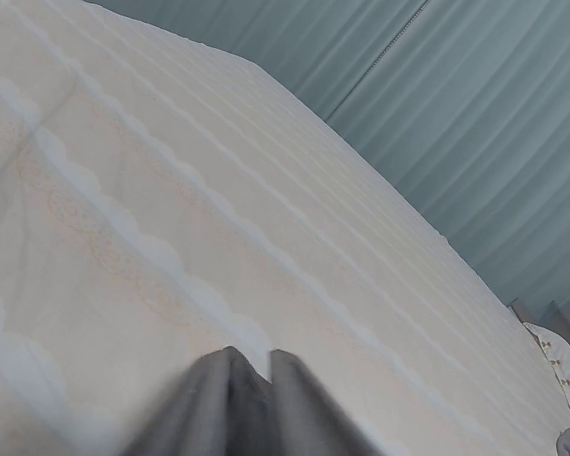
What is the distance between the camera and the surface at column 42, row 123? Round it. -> 14 cm
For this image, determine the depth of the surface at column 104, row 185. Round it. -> 14 cm
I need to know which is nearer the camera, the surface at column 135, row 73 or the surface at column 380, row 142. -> The surface at column 135, row 73
